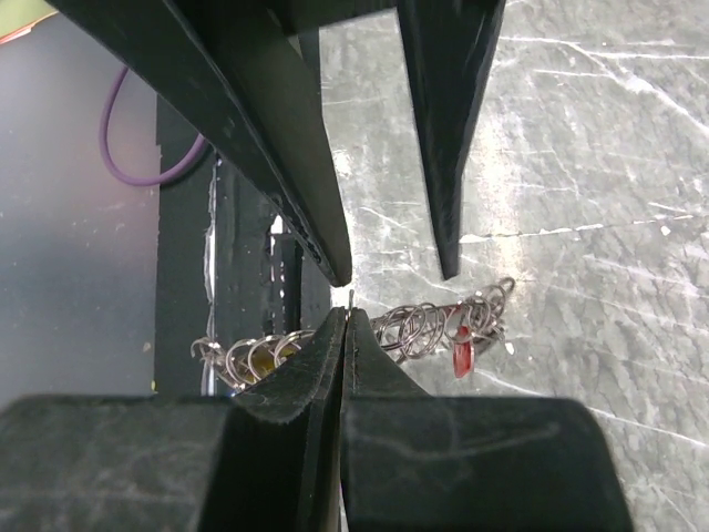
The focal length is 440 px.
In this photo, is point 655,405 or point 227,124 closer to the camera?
point 227,124

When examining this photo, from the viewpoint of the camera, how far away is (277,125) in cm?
10.1

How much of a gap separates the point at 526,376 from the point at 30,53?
23.68 inches

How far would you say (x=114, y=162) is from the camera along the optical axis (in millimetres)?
420

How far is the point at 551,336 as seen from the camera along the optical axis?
314 millimetres

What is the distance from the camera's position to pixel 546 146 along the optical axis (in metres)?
0.35

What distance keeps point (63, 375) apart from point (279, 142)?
15.36 inches

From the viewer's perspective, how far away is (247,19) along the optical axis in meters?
0.09

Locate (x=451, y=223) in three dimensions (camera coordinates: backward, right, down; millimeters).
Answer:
(-111, 23, -10)

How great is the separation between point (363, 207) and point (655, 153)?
22.8cm

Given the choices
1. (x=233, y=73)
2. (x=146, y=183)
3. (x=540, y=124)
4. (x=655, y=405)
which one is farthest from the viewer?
(x=146, y=183)

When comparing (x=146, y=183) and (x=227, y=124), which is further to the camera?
(x=146, y=183)

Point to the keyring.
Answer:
[410,327]

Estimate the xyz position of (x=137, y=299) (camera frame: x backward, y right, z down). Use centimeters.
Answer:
(-38.1, -19.8, 3.2)

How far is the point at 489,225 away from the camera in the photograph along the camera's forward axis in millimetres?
341

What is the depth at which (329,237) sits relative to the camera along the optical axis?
124mm

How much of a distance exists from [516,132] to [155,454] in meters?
0.37

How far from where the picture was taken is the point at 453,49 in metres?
0.08
